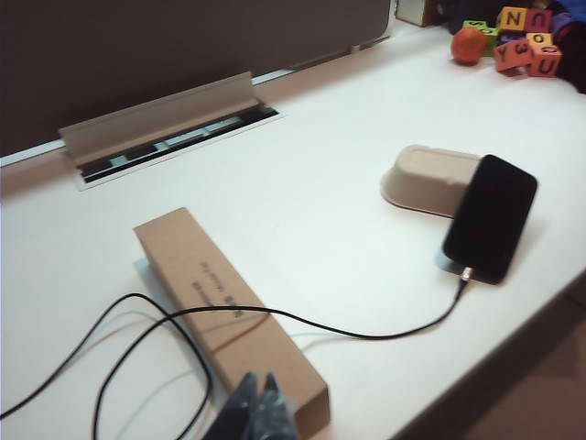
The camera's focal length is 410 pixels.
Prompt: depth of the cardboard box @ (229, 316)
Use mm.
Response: Roughly 396 millimeters from the viewpoint.

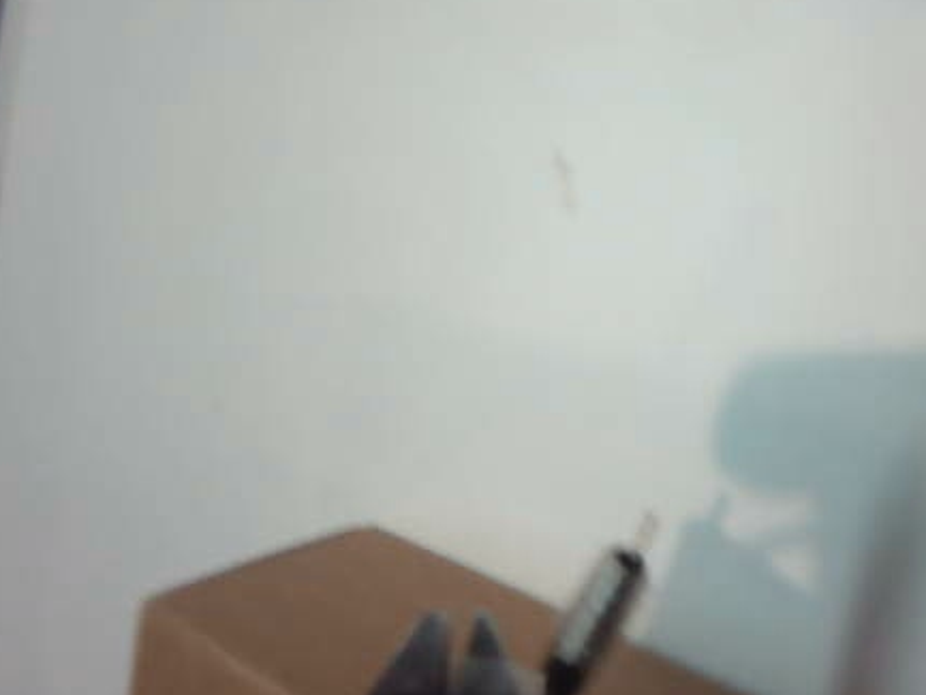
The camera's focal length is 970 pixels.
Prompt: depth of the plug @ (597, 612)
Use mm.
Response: Roughly 145 millimeters from the viewpoint.

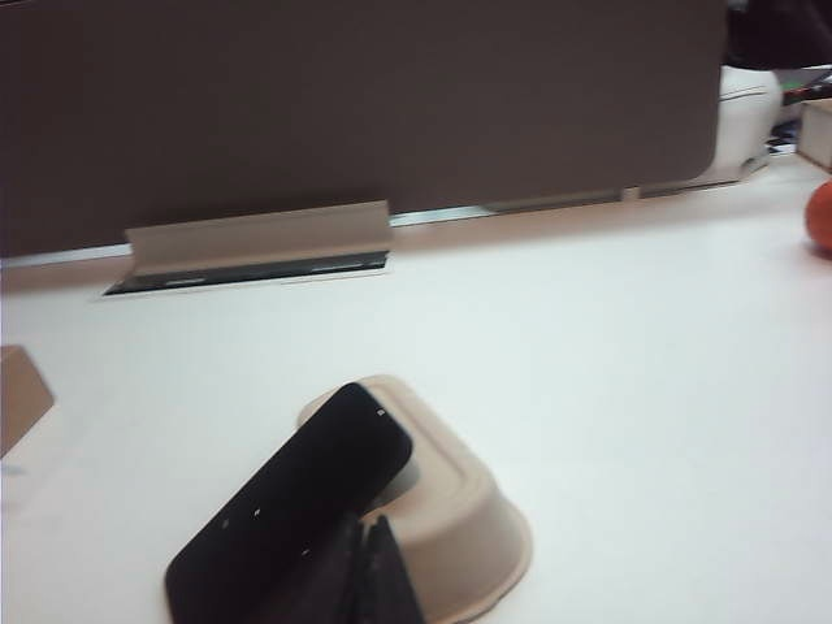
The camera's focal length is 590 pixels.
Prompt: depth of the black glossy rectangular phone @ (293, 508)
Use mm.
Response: Roughly 318 millimeters from the viewpoint.

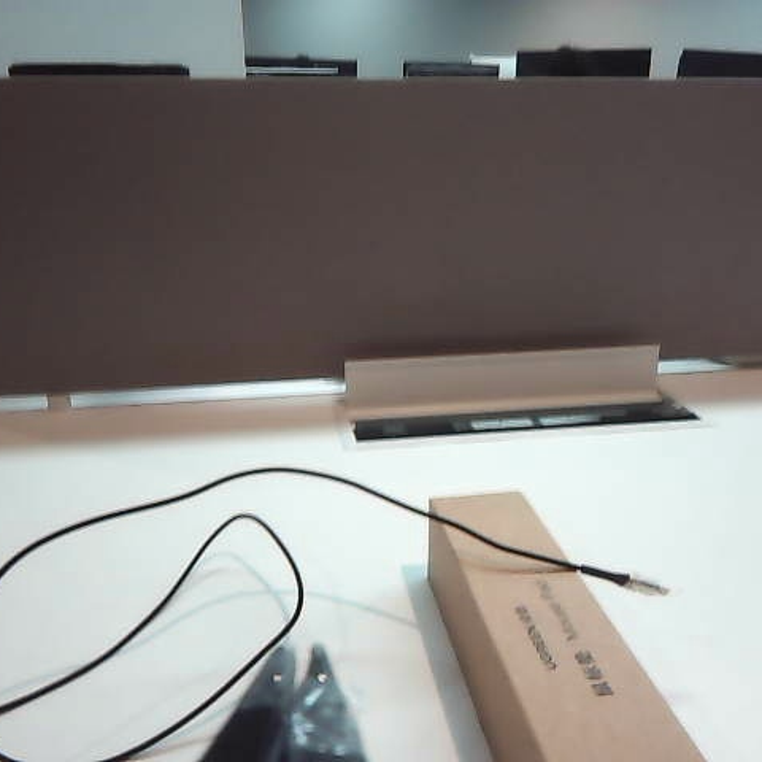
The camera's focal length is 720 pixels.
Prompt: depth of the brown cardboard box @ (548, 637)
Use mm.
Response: Roughly 362 millimeters from the viewpoint.

